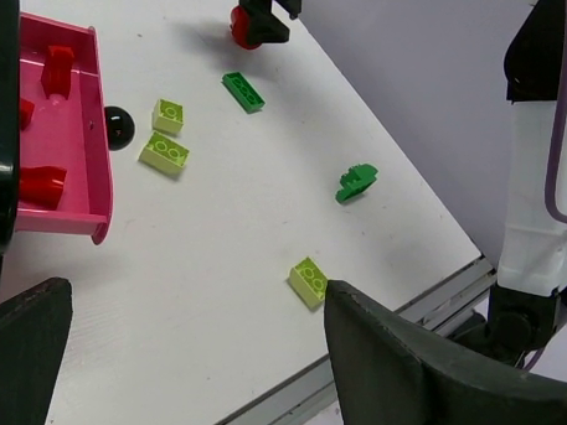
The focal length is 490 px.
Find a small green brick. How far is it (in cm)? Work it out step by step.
Pixel: (165, 155)
Edge pixels: (146, 145), (184, 165)
Span in pixels = sqrt((184 - 146)**2 + (165 - 145)**2) = 43 px
True span ~ 4.7 cm
Distance = focal length * true span / span in pixels = 490 * 4.7 / 43 = 53.6 cm
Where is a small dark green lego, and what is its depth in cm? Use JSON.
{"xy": [361, 175], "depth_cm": 67.6}
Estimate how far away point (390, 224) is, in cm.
70.0
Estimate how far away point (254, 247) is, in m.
0.553
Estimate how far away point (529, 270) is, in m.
0.493
